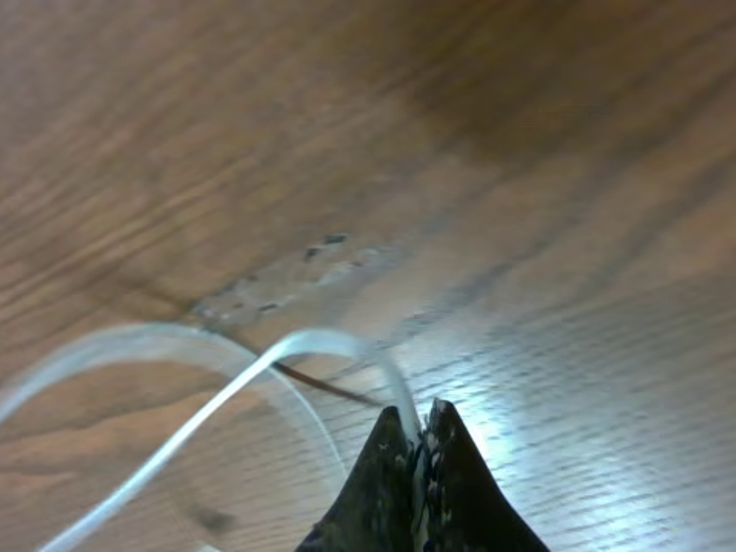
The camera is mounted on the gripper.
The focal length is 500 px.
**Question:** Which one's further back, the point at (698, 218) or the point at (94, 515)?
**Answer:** The point at (94, 515)

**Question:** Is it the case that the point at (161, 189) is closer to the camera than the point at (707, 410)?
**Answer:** Nope

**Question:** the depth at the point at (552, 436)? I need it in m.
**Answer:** 0.170 meters

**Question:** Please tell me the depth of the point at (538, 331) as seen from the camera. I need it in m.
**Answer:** 0.162 meters

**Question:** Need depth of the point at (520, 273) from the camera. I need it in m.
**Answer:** 0.159 meters

